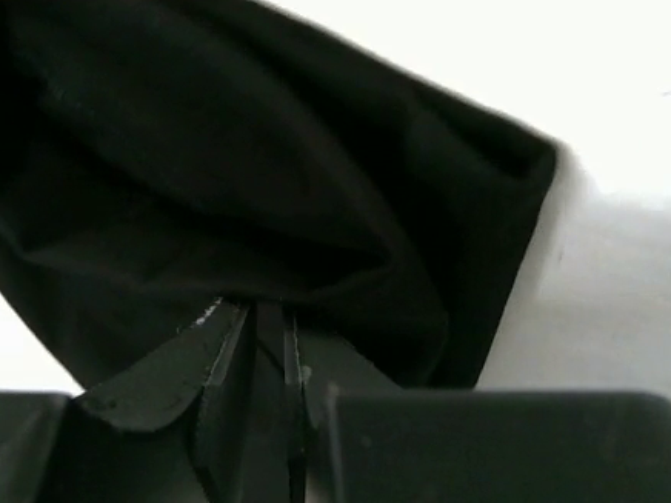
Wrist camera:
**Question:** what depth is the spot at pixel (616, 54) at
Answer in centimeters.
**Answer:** 10

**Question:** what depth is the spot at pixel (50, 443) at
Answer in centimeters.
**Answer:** 4

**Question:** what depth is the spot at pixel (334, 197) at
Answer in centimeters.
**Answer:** 14

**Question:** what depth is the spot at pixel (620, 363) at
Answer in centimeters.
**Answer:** 13

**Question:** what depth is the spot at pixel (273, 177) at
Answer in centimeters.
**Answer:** 16

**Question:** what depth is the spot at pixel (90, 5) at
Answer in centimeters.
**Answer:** 17

